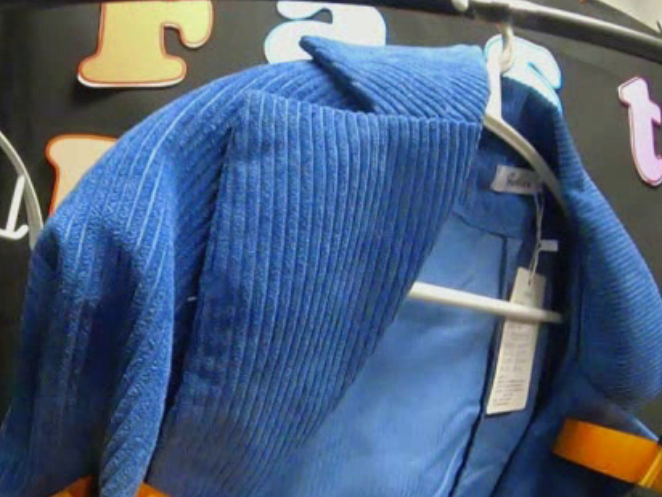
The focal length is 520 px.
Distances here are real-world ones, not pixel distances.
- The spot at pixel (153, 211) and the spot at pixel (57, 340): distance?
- 4.5 centimetres
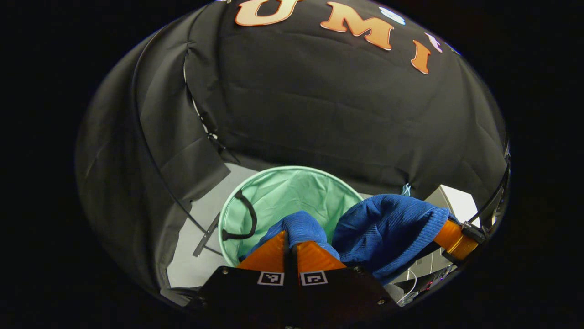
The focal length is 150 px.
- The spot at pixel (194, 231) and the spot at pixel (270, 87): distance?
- 97.0 centimetres
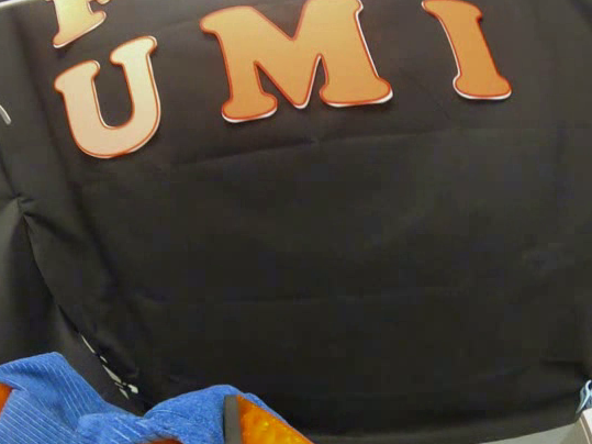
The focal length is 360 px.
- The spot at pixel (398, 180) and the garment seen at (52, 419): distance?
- 72.3 centimetres
